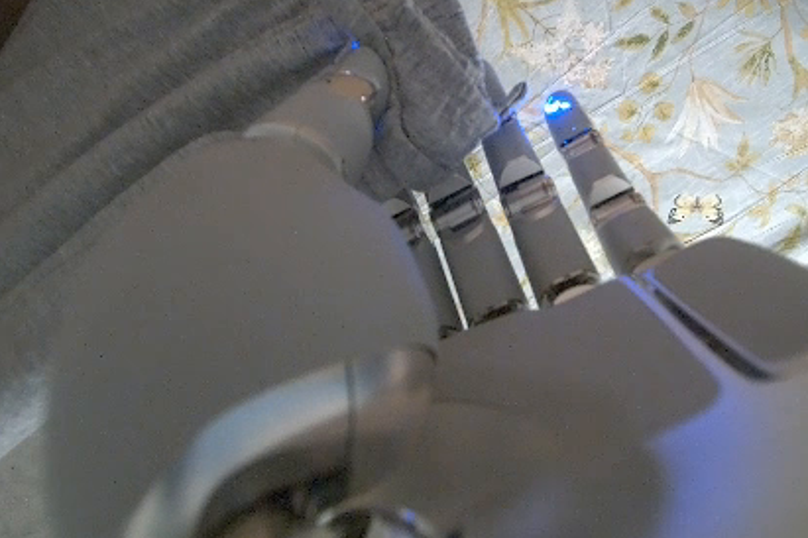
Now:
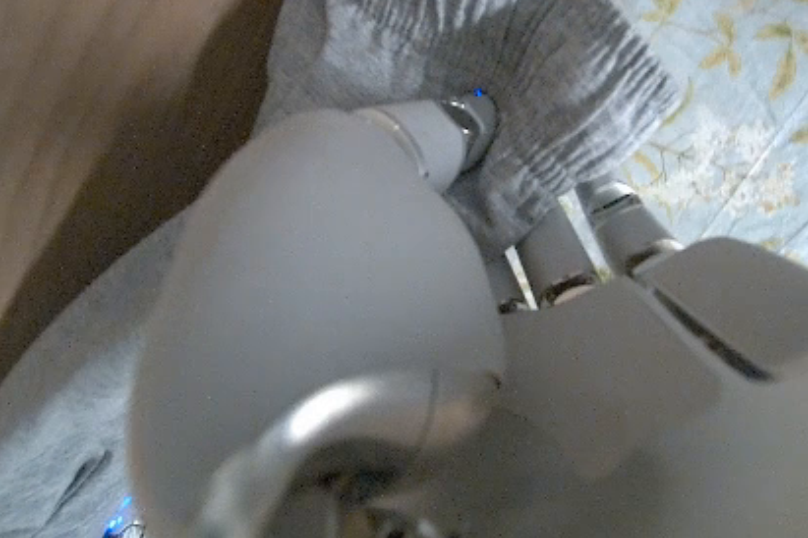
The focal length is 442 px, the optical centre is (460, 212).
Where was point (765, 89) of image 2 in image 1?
[612, 2]
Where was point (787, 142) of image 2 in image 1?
[613, 44]
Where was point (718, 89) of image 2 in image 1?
out of view
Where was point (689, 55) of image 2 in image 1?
out of view
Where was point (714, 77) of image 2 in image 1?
out of view
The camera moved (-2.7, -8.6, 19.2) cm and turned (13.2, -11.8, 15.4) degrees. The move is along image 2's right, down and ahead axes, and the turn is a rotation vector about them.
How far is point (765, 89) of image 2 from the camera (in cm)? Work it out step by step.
Match in image 1: (612, 2)
Lens distortion: small, but non-square pixels can throw off triangulation
Estimated depth ≈ 47.1 cm
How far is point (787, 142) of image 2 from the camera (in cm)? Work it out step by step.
Match in image 1: (613, 44)
Lens distortion: small, but non-square pixels can throw off triangulation
Estimated depth ≈ 46.3 cm
